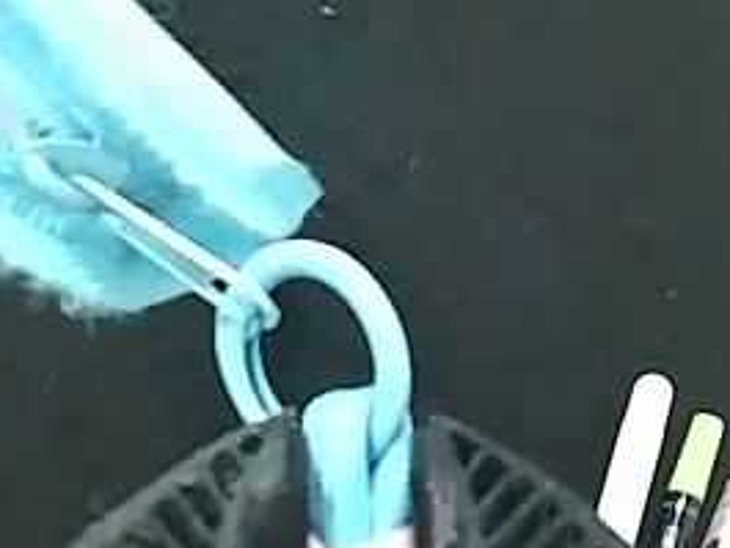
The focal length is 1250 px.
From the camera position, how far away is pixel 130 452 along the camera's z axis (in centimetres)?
32.3

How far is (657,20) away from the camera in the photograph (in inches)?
15.53

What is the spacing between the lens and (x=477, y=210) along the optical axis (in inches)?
14.29

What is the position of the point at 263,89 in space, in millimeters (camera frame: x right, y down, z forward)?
(-29, -53, 361)

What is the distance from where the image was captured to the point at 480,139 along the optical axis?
370 millimetres

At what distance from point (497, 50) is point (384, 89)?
0.129 feet

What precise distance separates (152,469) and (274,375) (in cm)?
3.9

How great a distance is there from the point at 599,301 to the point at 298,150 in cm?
9.8

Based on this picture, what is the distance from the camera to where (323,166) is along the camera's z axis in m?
0.357

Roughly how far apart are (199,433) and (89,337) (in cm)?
3.8

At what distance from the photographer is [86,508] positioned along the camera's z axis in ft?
1.038

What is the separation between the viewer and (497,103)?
37.5 cm

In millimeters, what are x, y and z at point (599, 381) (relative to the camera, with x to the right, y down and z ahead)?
(67, 31, 354)

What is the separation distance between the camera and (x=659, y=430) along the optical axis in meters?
0.351

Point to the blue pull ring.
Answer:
(315, 323)
